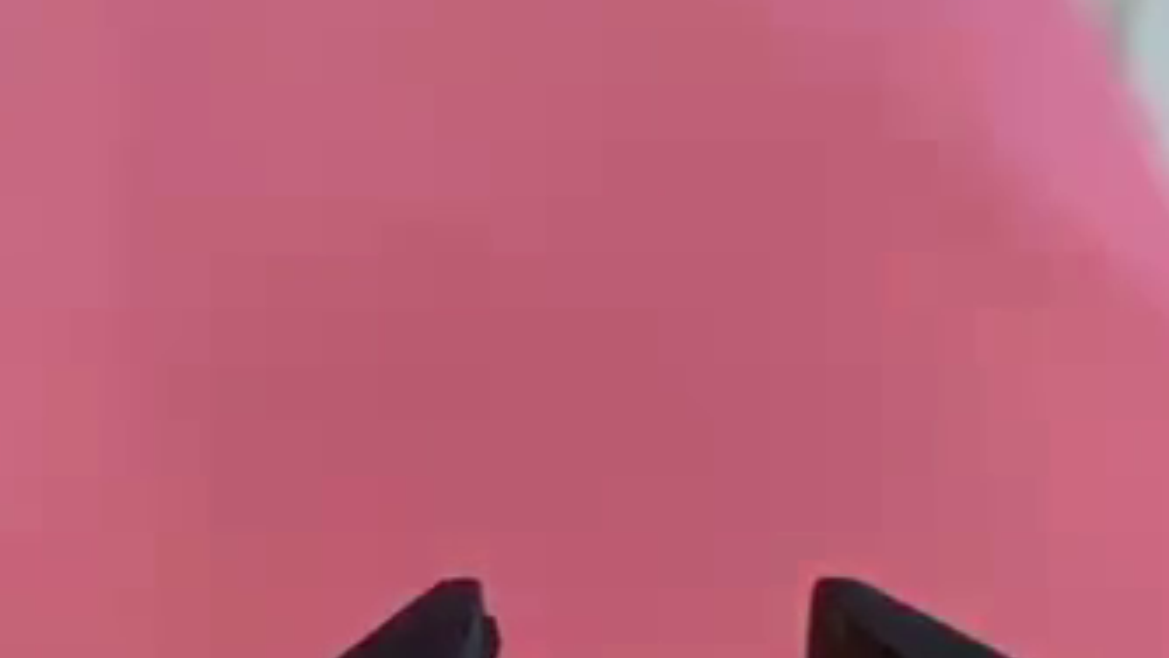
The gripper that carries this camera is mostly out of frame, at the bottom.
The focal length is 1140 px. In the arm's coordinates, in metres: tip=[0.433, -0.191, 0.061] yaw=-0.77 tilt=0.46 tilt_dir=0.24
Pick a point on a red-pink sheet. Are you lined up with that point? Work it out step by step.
Red-pink sheet: pixel (169, 225)
Going straight down, the gripper lands at: (526, 590)
Gap right in the image: about -0.049 m
Gap up in the image: about 0.050 m
Image right, in the arm's axes = (cos(yaw), sin(yaw)) = (cos(-0.77), sin(-0.77)) = (0.718, -0.696)
Image up, in the arm's axes = (-sin(yaw), cos(yaw)) = (0.696, 0.718)
Move = gap right * image right + gap up * image up = -0.049 * (0.718, -0.696) + 0.050 * (0.696, 0.718) = (0.000, 0.070) m
Target = tip + move = (0.433, -0.191) + (0.000, 0.070) = (0.433, -0.121) m
Distance to move = sqrt(0.000^2 + 0.070^2) = 0.070 m
Lined up (within 0.02 m)? 0.070 >= 0.02, so no
